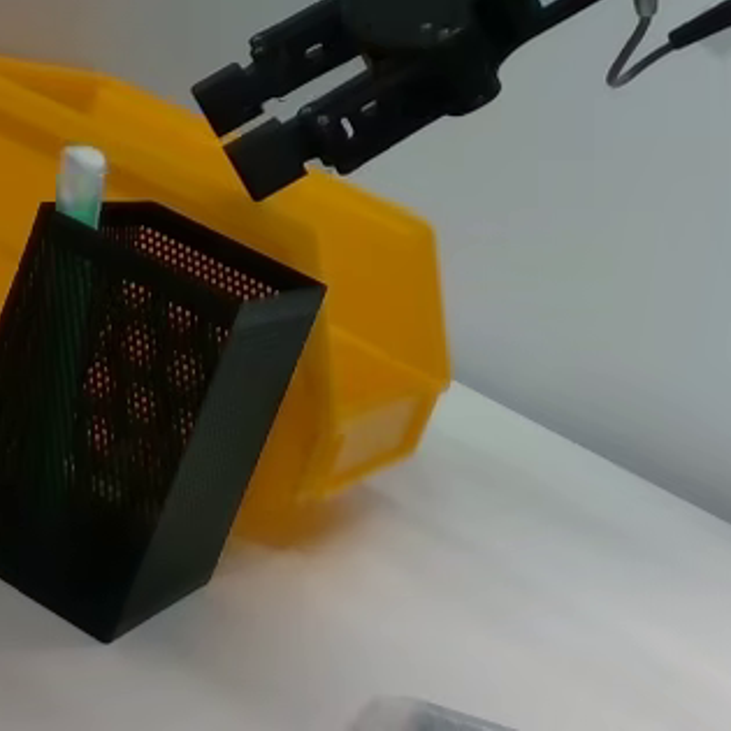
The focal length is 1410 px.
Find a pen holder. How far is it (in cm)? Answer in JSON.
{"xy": [147, 342], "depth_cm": 40.3}
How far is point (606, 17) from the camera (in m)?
0.877
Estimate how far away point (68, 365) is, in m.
0.412
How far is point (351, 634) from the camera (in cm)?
47.6
